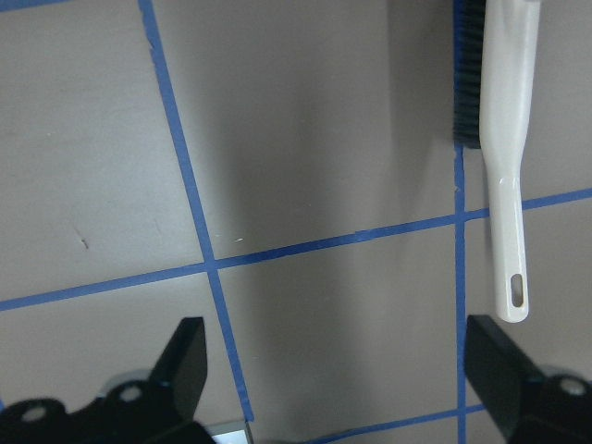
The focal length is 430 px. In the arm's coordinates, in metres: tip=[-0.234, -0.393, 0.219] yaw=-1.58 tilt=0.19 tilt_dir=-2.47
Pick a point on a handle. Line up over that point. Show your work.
Handle: pixel (511, 279)
Spot straight below the gripper: (289, 173)
Gap right in the image ≈ 0.172 m
Gap up in the image ≈ -0.077 m
Image right, in the arm's axes = (cos(yaw), sin(yaw)) = (cos(-1.58), sin(-1.58)) = (-0.009, -1.000)
Image up, in the arm's axes = (-sin(yaw), cos(yaw)) = (1.000, -0.009)
Move = gap right × image right + gap up × image up = 0.172 × (-0.009, -1.000) + (-0.077) × (1.000, -0.009) = (-0.079, -0.171) m
New position = tip + move = (-0.234, -0.393) + (-0.079, -0.171) = (-0.313, -0.564) m
Distance to move = √((-0.079)² + (-0.171)²) = 0.188 m
Lined up already (within 0.02 m)? 0.188 ≥ 0.02, so no
